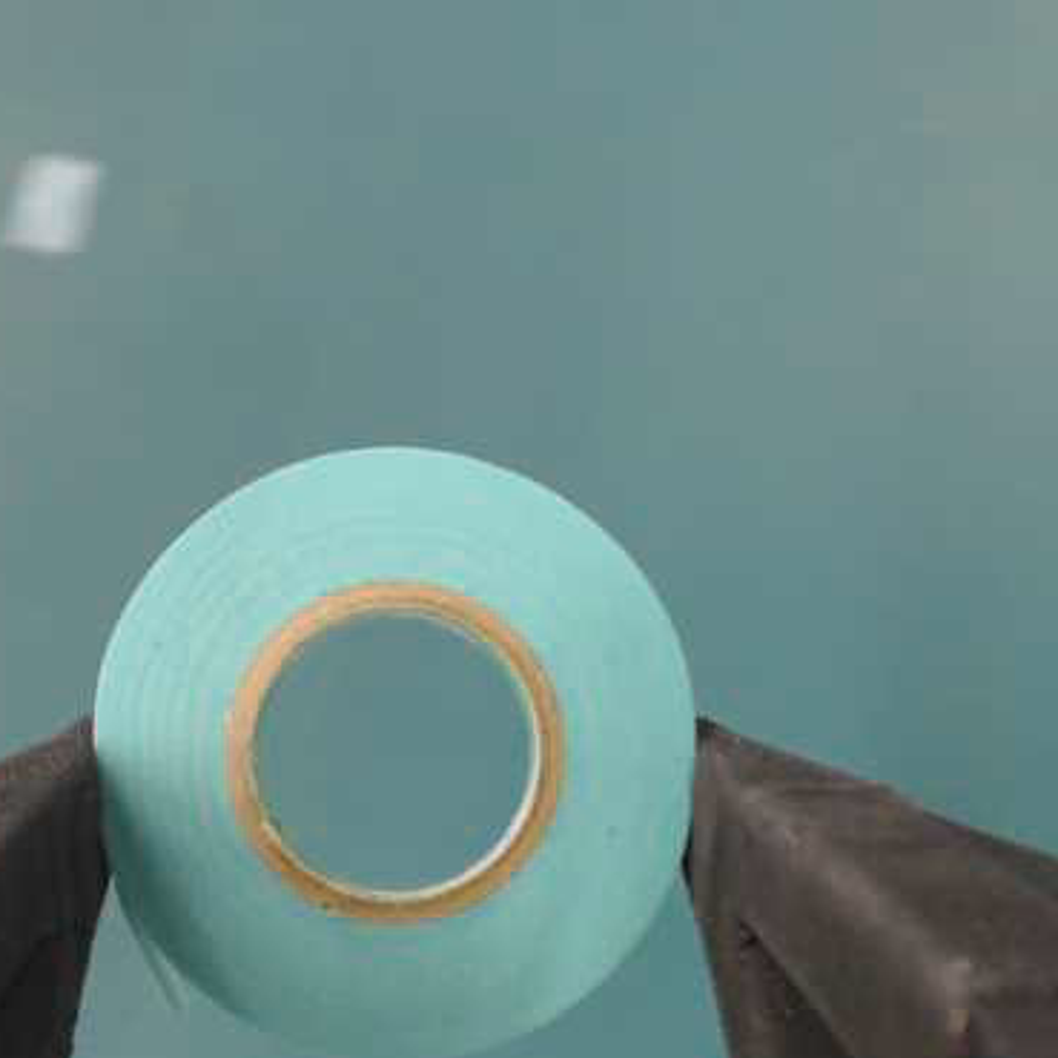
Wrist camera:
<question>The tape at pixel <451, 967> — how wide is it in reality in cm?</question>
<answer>roughly 4.7 centimeters</answer>
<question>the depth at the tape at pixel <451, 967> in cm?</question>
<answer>roughly 15.2 centimeters</answer>
